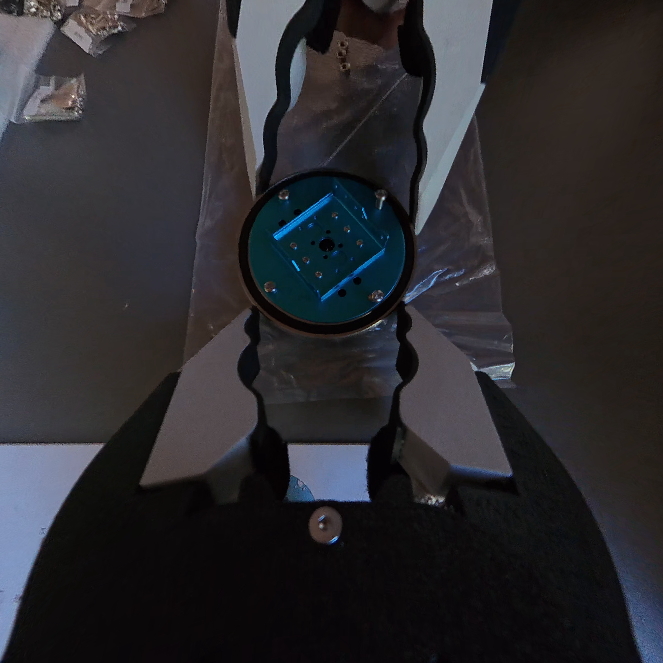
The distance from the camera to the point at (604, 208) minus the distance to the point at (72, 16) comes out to -5.2cm.
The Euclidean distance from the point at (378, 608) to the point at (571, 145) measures 24.3cm.
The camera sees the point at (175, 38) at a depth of 20.7cm.
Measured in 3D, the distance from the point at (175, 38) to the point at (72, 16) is 8.4cm.
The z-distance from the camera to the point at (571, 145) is 16.8cm.
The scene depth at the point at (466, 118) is 11.9cm.
